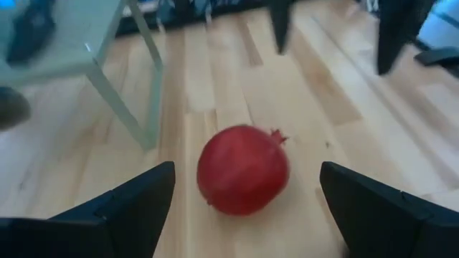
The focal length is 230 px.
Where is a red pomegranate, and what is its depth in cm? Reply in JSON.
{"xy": [242, 164], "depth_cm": 18.0}
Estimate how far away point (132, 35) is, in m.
0.522
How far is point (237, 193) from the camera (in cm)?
18.0
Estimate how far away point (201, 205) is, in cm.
23.8
